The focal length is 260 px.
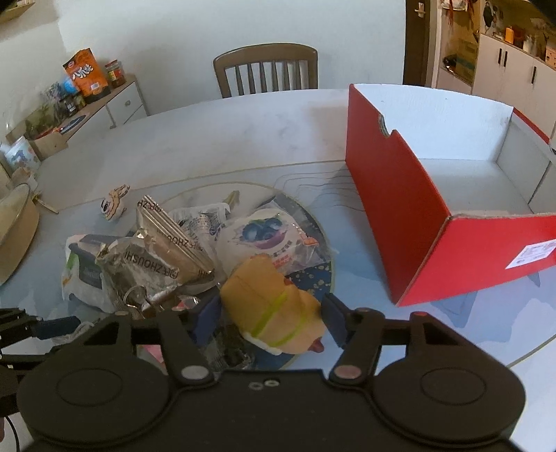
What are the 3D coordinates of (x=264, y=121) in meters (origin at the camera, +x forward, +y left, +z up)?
(0.417, 0.015, 0.202)

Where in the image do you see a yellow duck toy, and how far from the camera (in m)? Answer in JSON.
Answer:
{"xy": [269, 309], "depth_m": 0.131}

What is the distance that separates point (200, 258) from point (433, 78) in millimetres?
3160

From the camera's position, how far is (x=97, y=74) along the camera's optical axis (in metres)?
0.73

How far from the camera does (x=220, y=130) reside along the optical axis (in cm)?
41.7

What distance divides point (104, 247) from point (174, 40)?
3.695 feet

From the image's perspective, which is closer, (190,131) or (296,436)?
(296,436)

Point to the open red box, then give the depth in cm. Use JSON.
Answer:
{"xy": [427, 209], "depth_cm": 12.8}

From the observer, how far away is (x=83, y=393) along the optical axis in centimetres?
3.9

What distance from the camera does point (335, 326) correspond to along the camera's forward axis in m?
0.11

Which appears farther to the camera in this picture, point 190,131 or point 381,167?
point 190,131

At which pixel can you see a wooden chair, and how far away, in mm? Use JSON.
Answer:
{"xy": [266, 53], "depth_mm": 886}

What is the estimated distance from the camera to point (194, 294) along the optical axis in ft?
0.69

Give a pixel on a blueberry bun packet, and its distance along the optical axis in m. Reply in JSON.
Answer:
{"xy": [269, 240], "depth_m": 0.195}

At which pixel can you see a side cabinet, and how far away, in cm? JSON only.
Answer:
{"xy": [104, 101], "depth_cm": 76.1}

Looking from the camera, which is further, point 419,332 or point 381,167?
point 381,167

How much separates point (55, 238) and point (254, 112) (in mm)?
418

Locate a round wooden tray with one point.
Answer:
(14,233)

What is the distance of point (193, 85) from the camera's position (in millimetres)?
1019

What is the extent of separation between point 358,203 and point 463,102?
0.21 meters

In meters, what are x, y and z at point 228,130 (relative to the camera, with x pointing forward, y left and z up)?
(0.411, 0.076, 0.183)

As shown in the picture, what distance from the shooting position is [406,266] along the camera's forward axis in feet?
0.54

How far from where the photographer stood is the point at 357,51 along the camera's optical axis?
90.0 cm
